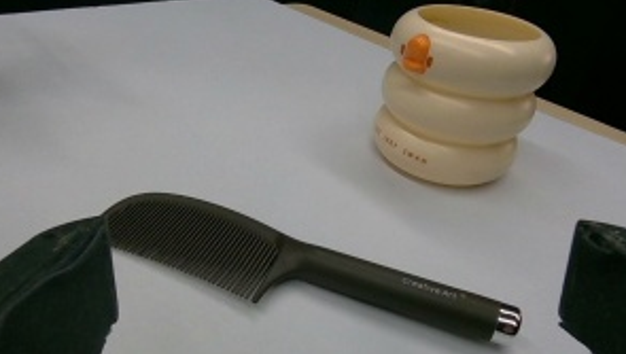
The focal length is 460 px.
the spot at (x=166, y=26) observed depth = 0.539m
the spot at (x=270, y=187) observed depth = 0.298m
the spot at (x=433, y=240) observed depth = 0.271m
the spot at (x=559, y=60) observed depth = 1.672m
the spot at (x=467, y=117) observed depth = 0.285m
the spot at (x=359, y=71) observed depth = 0.489m
